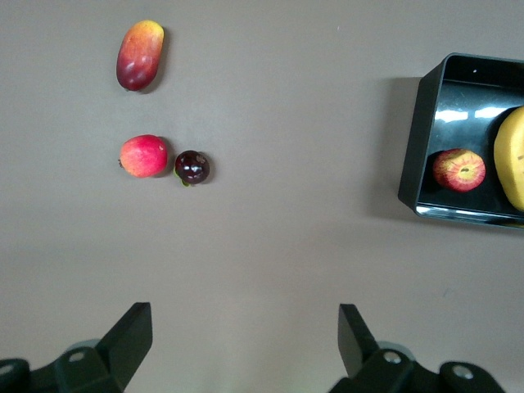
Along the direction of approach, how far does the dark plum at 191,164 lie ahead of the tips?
It's 15.5 in.
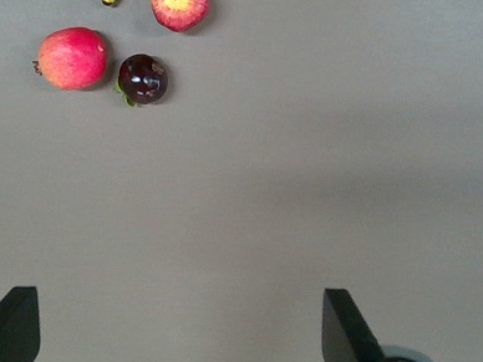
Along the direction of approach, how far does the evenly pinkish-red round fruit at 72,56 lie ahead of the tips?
It's 15.8 in.
